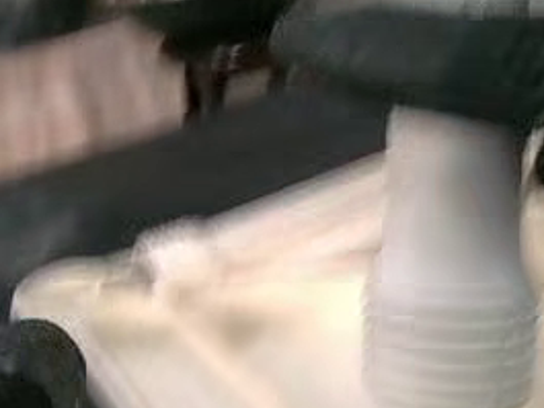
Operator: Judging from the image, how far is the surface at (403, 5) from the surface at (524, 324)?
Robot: ~0.081 m
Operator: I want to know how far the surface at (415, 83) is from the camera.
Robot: ~0.171 m
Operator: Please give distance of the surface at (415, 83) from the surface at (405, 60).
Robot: ~0.005 m
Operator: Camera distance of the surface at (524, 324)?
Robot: ~0.197 m
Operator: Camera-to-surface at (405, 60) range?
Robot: ~0.171 m
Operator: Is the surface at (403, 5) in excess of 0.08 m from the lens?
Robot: Yes
